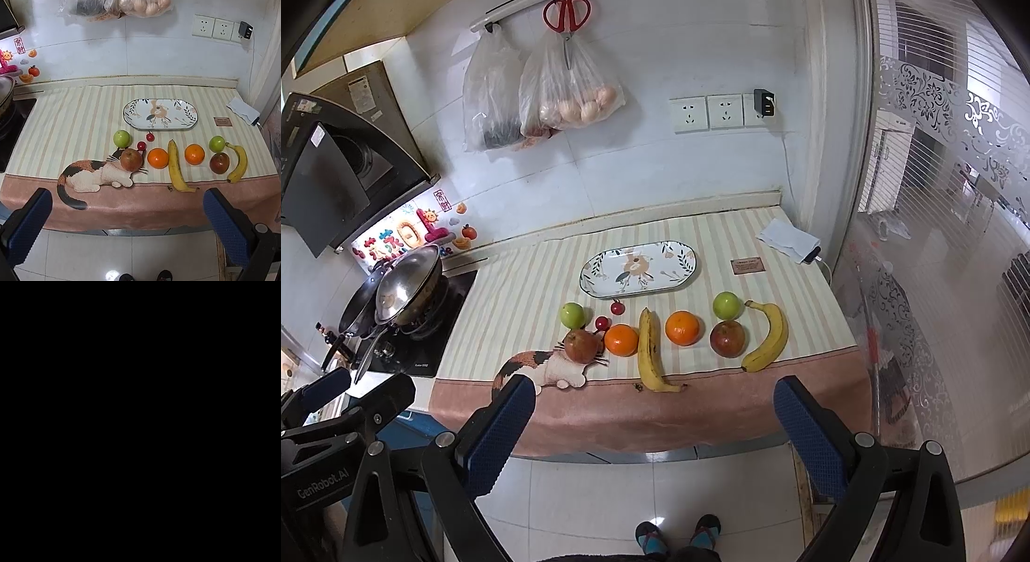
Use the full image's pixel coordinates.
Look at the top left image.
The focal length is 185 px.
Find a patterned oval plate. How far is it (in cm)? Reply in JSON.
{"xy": [160, 118], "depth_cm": 68.2}
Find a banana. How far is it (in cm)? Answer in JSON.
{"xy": [175, 167], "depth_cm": 52.0}
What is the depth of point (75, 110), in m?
0.740
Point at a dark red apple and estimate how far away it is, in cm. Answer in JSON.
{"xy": [218, 163], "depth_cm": 50.3}
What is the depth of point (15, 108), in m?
0.706
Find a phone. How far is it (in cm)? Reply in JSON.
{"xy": [244, 111], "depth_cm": 67.8}
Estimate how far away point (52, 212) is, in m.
0.504
